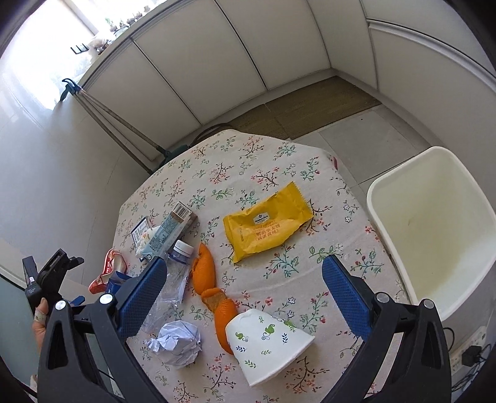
If a sensor reports each object's distance from the lens in meters, which reading would be higher, the yellow wrapper or the paper cup? The yellow wrapper.
Would `dist(the paper cup) > dist(the yellow wrapper)` evaluate to true, with dist measured from the camera? No.
